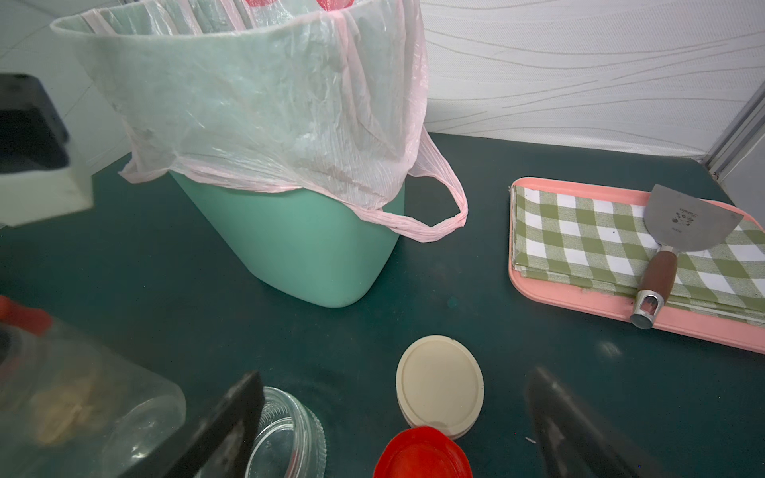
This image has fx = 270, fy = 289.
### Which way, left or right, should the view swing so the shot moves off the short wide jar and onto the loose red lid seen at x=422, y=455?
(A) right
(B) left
A

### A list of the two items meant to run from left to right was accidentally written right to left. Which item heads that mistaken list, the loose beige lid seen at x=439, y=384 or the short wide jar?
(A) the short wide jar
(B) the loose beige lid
B

